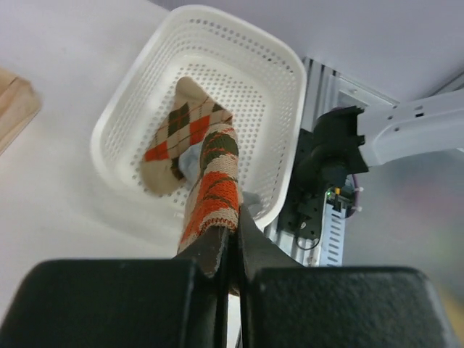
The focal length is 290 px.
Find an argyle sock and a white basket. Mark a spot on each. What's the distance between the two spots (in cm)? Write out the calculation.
Argyle sock: pixel (196, 112), depth ~ 42.5 cm
White basket: pixel (247, 69), depth ~ 52.9 cm
Gap in the image plane ~ 13.1 cm
Depth gap = 52.9 - 42.5 = 10.4 cm
Distance = sqrt(gap in the image plane**2 + depth gap**2) = sqrt(13.1**2 + 10.4**2) = 16.7 cm
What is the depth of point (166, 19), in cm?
42.0
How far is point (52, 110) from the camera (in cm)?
39.6
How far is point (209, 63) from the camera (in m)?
0.522
